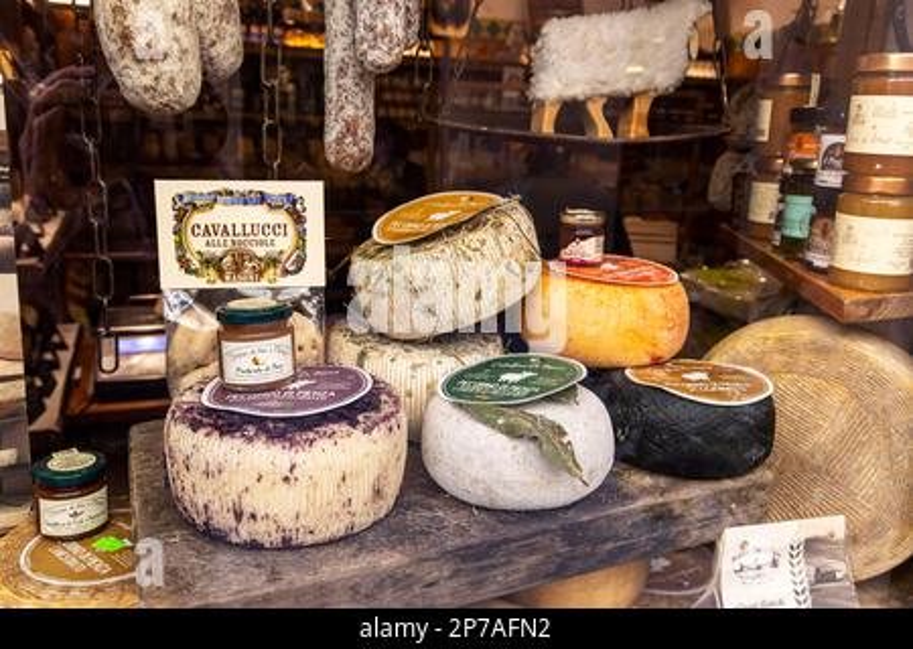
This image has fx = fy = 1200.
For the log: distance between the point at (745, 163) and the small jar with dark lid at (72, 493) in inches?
26.0 inches
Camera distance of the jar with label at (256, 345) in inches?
34.7 inches
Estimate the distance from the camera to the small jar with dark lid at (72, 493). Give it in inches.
37.8 inches
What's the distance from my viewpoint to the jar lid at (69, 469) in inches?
37.5 inches
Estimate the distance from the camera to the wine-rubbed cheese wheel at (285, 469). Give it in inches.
33.1 inches
